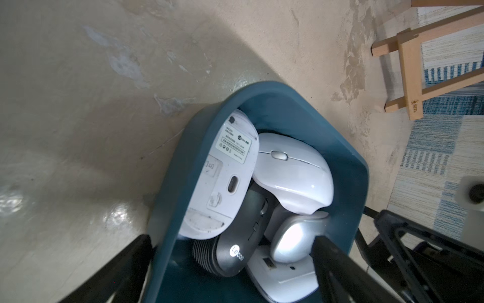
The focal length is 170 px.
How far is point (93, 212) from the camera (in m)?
0.107
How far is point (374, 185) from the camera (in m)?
0.445
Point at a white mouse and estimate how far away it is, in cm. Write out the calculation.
Location: (291, 171)
Edges: (289, 210), (300, 141)
Span in pixels = sqrt((300 - 289)^2 + (210 - 141)^2) = 70 px
Real span ≈ 6.0 cm
Distance = focal length * real span / span in pixels = 170 * 6.0 / 70 = 14.6 cm
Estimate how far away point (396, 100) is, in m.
0.370
